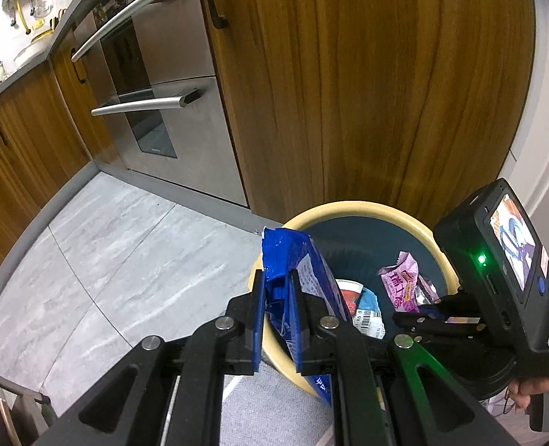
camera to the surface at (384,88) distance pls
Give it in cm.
Its depth is about 22.3 centimeters.

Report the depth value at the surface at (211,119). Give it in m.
0.396 meters.

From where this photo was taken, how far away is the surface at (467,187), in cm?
24.3 centimeters from the camera.

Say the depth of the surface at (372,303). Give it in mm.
The camera is 362 millimeters from the surface at (372,303).

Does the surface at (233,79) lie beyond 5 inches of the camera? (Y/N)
Y

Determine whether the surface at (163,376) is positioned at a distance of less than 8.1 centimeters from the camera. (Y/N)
Y

